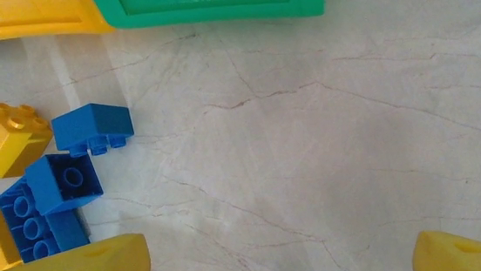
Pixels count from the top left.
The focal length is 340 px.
[request] From the camera's perspective, should a hand pushing the blue brick near x=93, y=128 sideways away from the gripper start on its left or right side?
[reply] Right
[request] Should a centred tool travel towards or away from the left side of the frame to grab the yellow bin near x=41, y=10?
[reply] Towards
